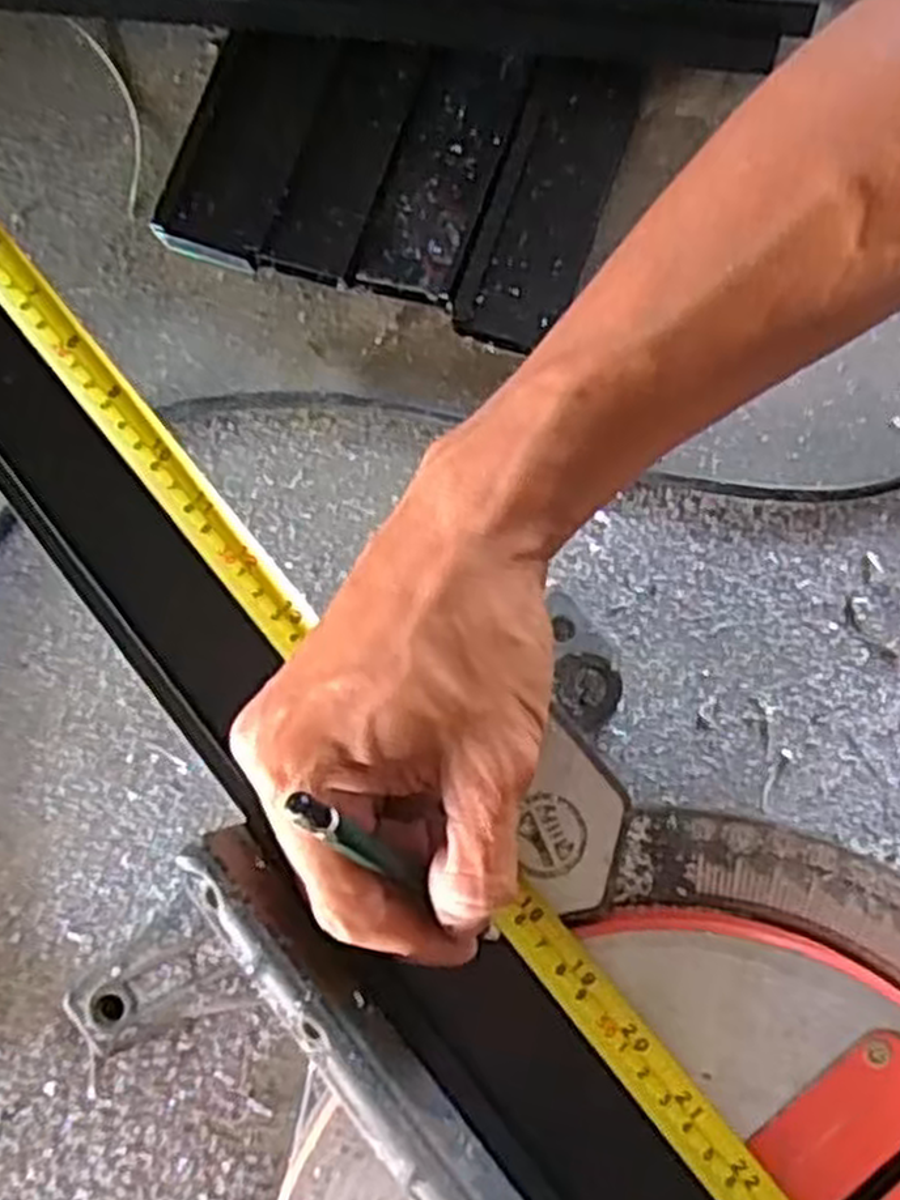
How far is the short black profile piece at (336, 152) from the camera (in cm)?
47.1
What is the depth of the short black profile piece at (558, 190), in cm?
46.3
